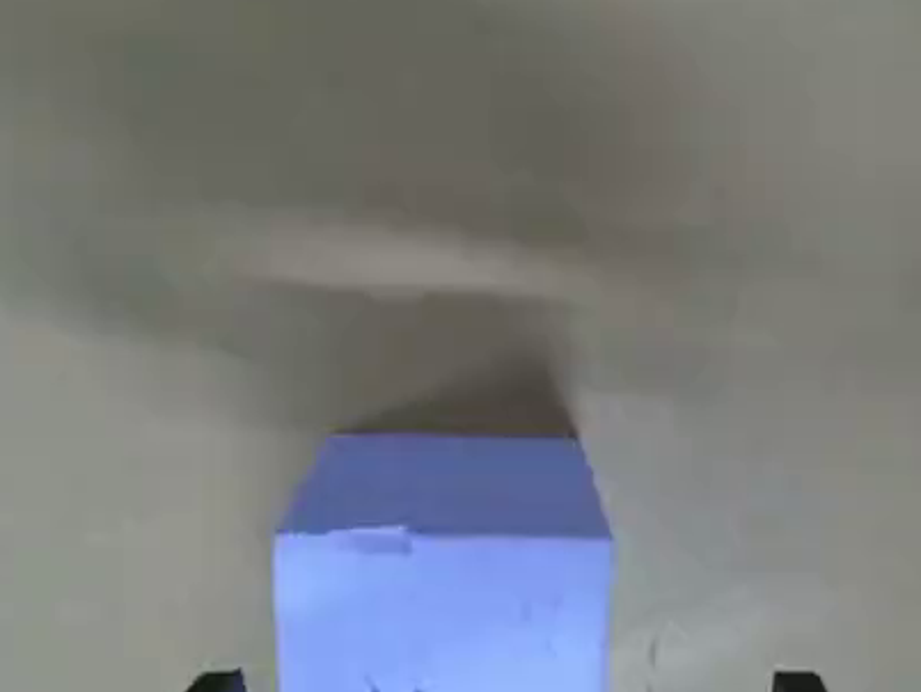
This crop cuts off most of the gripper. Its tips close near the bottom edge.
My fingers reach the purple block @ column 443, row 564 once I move 11 mm left, 24 mm up and 9 mm back.
